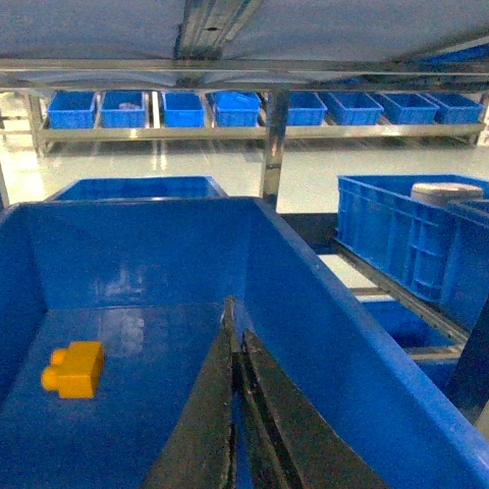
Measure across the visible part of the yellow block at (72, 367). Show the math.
True size ≈ 6.7 cm
Edges: (72, 342), (72, 398)
Size in pixels = 398 - 342 = 56 px
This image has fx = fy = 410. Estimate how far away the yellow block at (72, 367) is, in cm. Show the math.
Depth = focal length * true size / size in pixels = 410 * 6.7 / 56 = 49.1 cm
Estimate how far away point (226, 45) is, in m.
0.343
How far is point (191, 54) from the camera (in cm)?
38.4
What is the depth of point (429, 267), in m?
0.673
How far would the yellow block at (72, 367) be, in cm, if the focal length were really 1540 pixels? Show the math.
Depth = focal length * true size / size in pixels = 1540 * 6.7 / 56 = 184.2 cm
